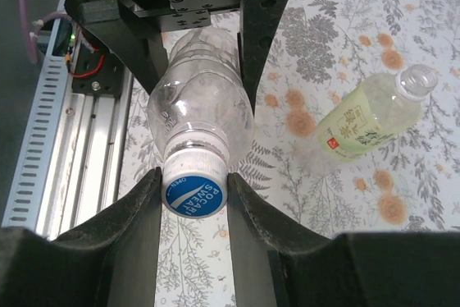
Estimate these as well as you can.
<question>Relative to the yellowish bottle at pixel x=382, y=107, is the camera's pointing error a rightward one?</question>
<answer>no</answer>
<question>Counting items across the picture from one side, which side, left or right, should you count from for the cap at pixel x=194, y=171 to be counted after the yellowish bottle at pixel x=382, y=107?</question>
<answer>right</answer>
